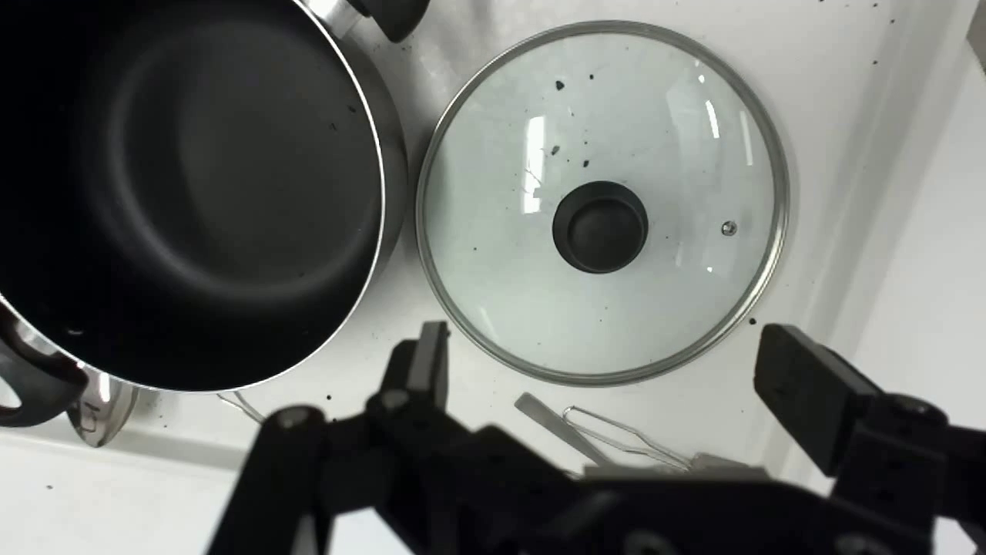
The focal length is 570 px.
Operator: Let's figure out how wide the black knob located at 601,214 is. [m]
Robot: 0.057 metres
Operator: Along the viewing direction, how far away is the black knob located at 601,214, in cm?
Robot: 33.6 centimetres
